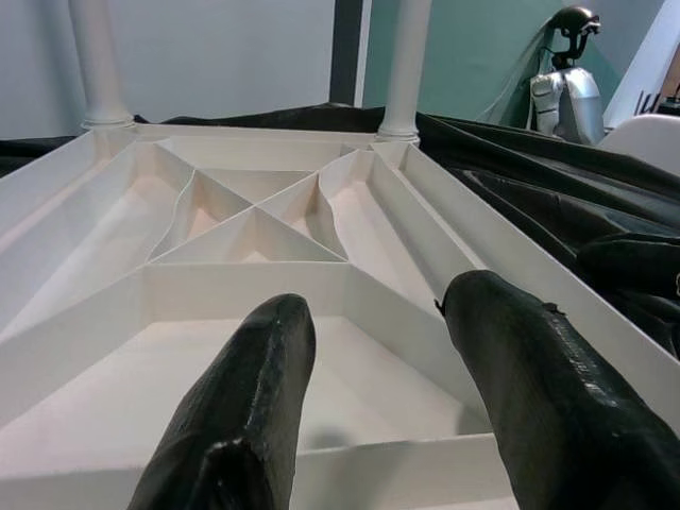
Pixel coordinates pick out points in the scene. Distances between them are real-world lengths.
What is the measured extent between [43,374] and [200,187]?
186 mm

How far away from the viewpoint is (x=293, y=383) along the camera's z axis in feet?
0.259

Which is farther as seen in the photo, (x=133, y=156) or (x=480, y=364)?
(x=133, y=156)

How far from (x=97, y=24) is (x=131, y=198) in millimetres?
194

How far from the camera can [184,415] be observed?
6.2 cm

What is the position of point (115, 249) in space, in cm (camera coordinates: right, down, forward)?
(-14.3, -0.4, 26.7)

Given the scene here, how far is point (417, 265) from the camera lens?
0.885ft

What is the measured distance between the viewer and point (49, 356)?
0.522 ft

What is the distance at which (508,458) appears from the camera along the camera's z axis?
0.073 m

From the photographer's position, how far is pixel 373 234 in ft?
1.035

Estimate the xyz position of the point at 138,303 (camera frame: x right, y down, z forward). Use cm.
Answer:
(-9.3, 2.1, 19.3)

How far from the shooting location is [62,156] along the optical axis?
32.0cm

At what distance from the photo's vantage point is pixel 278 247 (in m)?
0.249

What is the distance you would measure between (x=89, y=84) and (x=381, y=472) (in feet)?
1.503

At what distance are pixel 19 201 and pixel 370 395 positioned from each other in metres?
0.234

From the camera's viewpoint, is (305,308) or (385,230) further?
(385,230)

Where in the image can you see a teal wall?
(477, 47)

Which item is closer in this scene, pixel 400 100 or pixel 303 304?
pixel 303 304
